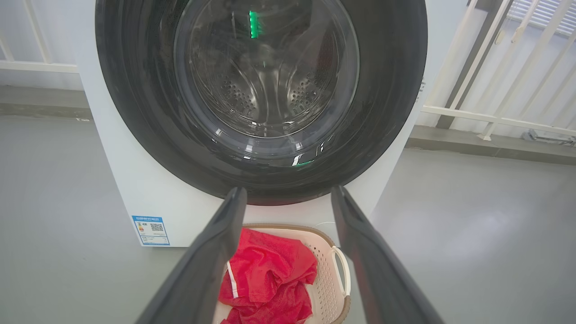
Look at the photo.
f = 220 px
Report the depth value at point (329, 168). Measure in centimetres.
46.8 centimetres
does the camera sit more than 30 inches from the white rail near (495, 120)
yes
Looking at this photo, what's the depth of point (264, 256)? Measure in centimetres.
49.0 centimetres
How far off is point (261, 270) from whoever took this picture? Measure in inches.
18.6 inches
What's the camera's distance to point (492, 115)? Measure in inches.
55.8 inches
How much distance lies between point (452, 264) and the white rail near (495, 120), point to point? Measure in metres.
1.262 metres
